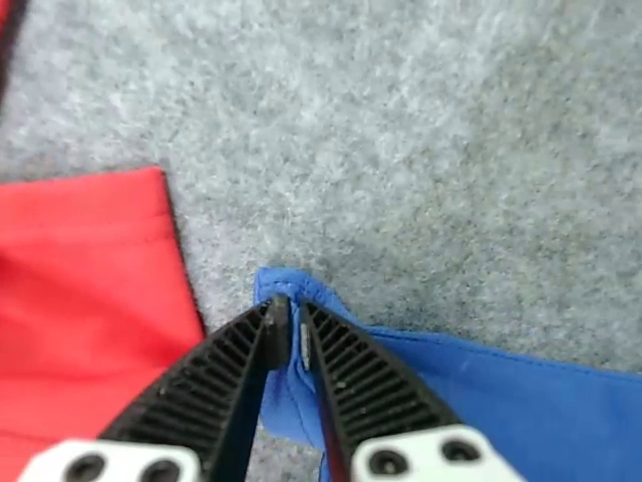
- From where this photo was taken, how far away is the red shirt seen at x=81, y=291?
[1] 22.4 cm
[2] 12.4 cm
- 2
- I want to know how far pixel x=591, y=424 is from the camera.
[1] 12.7 cm
[2] 38.4 cm
[3] 22.1 cm
[4] 67.0 cm
- 1
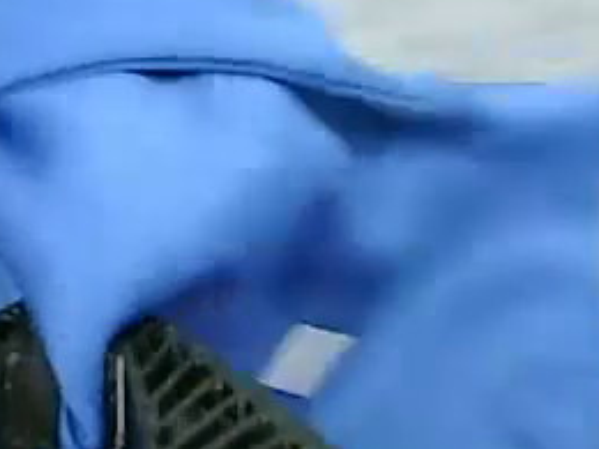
- From where this photo was taken, how far away is pixel x=369, y=24?
[1] 12.3 cm
[2] 26.3 cm
- 2
- I want to know how far pixel x=118, y=307 is from the camera.
[1] 41.0 cm
[2] 12.9 cm
[3] 23.0 cm
[4] 73.0 cm
- 2
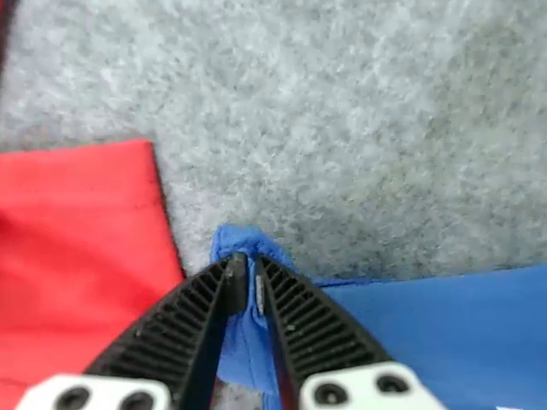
- From where this photo was taken, how far away is pixel x=350, y=383?
[1] 27.0 cm
[2] 3.7 cm
[3] 13.9 cm
[4] 7.2 cm
- 4
- I want to know how far pixel x=115, y=82 is from the camera.
[1] 5.5 cm
[2] 10.7 cm
- 2
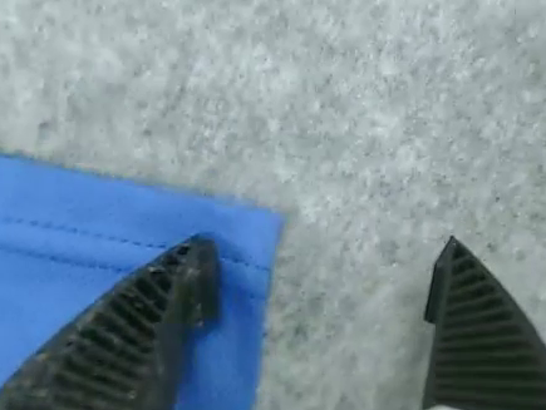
- From where this photo was taken, how far away is pixel x=467, y=14?
[1] 19.9 cm
[2] 28.8 cm
[3] 13.8 cm
- 3
- I want to know how far pixel x=399, y=108 is from the camera.
[1] 13.6 cm
[2] 20.4 cm
- 1
